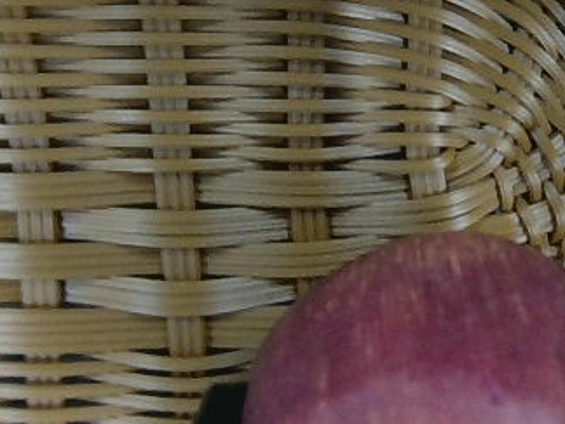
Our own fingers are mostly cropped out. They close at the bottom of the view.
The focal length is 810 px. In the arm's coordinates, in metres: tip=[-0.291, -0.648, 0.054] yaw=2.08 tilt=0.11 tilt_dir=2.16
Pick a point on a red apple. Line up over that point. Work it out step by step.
Red apple: at (462, 402)
Spot straight below the gripper: (417, 336)
Offset right in the image ≈ -0.004 m
Offset up in the image ≈ 0.021 m (as if seen from straight overhead; perspective puts the point's pixel below the landing spot)
Image right, in the arm's axes = (cos(yaw), sin(yaw)) = (cos(2.08), sin(2.08)) = (-0.487, 0.873)
Image up, in the arm's axes = (-sin(yaw), cos(yaw)) = (-0.873, -0.487)
Move = offset right × image right + offset up × image up = -0.004 × (-0.487, 0.873) + 0.021 × (-0.873, -0.487) = (-0.016, -0.014) m
Goal = tip + move = (-0.291, -0.648) + (-0.016, -0.014) = (-0.307, -0.662) m
Distance to move = √((-0.016)² + (-0.014)²) = 0.021 m
Already lined up (within 0.02 m)? 0.021 ≥ 0.02, so no
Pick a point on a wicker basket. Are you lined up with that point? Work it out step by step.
Wicker basket: at (176, 51)
Spot straight below the gripper: (417, 336)
Offset right in the image ≈ -0.054 m
Offset up in the image ≈ 0.071 m
Image right, in the arm's axes = (cos(yaw), sin(yaw)) = (cos(2.08), sin(2.08)) = (-0.487, 0.873)
Image up, in the arm's axes = (-sin(yaw), cos(yaw)) = (-0.873, -0.487)
Move = offset right × image right + offset up × image up = -0.054 × (-0.487, 0.873) + 0.071 × (-0.873, -0.487) = (-0.036, -0.082) m
Goal = tip + move = (-0.291, -0.648) + (-0.036, -0.082) = (-0.327, -0.730) m
Distance to move = √((-0.036)² + (-0.082)²) = 0.090 m
Lined up (within 0.02 m)? 0.090 ≥ 0.02, so no
